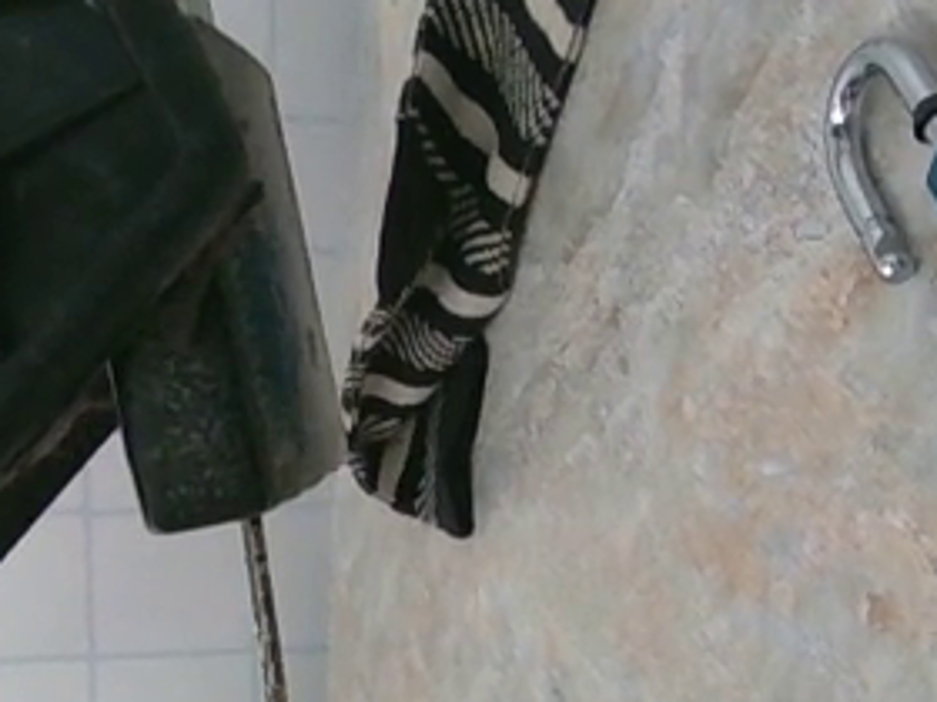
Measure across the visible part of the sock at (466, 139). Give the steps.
Physical span ≈ 4.5 cm
Edge pixels: (396, 123), (546, 159)
Span in pixels = √((546 − 396)² + (159 − 123)²) = 154 px
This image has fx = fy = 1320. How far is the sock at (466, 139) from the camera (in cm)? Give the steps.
Depth = focal length × physical span / span in pixels = 1320 × 4.5 / 154 = 38.6 cm
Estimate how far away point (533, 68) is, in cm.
37.0
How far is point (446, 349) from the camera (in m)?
0.425
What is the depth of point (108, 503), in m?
0.678
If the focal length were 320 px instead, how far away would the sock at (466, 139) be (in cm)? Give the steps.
Depth = focal length × physical span / span in pixels = 320 × 4.5 / 154 = 9.4 cm
